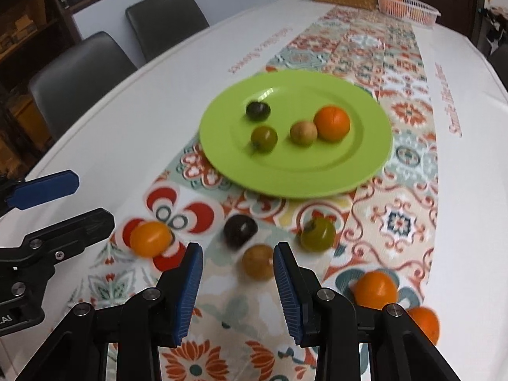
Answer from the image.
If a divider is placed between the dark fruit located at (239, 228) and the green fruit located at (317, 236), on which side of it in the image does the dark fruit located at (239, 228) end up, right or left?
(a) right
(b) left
(b)

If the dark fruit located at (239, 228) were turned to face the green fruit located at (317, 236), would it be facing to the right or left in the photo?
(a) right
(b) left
(a)

